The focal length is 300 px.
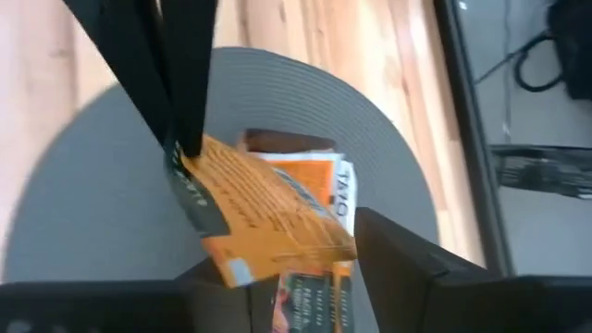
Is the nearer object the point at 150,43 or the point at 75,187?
the point at 150,43

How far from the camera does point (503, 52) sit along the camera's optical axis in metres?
1.637

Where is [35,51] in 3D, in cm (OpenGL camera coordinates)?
(-20.1, 9.2, -23.2)

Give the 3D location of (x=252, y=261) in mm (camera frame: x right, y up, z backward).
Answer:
(-9, -20, -66)

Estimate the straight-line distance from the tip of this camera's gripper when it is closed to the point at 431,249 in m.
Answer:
0.043

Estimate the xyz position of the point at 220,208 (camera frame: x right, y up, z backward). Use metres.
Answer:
(-0.019, -0.011, -0.079)

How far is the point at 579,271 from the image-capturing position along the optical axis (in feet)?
5.100

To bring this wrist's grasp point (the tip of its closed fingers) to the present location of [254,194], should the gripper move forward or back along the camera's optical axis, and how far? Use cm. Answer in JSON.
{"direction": "back", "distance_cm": 2.0}

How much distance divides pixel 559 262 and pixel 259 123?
1.941 m

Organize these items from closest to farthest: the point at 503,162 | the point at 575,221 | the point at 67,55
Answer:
the point at 67,55, the point at 503,162, the point at 575,221

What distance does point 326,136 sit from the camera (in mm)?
297

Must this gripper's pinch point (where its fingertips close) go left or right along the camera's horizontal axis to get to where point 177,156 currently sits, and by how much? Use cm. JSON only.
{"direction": "left", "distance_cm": 4.3}

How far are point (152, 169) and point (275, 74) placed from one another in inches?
5.60

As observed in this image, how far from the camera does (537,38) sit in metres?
1.657

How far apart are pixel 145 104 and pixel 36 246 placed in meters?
0.212

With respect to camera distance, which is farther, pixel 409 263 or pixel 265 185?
pixel 265 185

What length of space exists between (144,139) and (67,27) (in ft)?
0.361

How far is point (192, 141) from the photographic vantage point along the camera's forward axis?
8.4 centimetres

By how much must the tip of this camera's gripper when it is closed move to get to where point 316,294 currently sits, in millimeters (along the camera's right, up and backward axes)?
(5, -66, -92)

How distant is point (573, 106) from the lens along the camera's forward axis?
1694 mm

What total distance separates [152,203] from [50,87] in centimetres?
11.9

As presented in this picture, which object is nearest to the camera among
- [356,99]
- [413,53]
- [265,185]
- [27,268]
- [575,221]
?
[265,185]

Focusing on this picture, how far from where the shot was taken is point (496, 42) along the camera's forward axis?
1635 millimetres

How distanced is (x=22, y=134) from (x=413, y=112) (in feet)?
1.178

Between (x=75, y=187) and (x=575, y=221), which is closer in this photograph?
(x=75, y=187)

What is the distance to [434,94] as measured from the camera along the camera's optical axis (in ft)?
1.152

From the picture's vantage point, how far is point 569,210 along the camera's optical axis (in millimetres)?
1611
